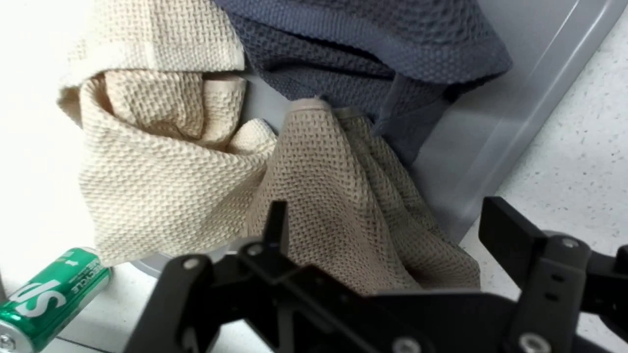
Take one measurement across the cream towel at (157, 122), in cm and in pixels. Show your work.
Physical size ≈ 10.8 cm
Opposite edges: (84, 142), (242, 101)
Size in the image = √((242 - 84)² + (142 - 101)²) = 163 px
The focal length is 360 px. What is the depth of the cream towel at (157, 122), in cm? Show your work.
Depth = focal length × physical size / size in the image = 360 × 10.8 / 163 = 23.9 cm
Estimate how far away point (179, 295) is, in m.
0.092
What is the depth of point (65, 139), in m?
0.345
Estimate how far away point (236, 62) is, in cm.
25.3
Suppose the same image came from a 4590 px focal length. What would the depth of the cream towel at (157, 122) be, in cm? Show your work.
Depth = focal length × physical size / size in the image = 4590 × 10.8 / 163 = 304.1 cm
